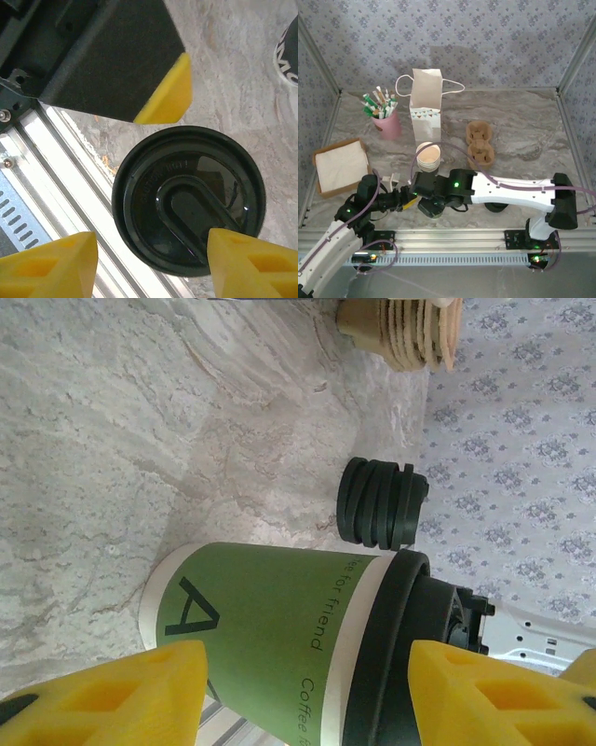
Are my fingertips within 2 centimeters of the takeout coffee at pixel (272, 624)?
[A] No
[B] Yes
[A] No
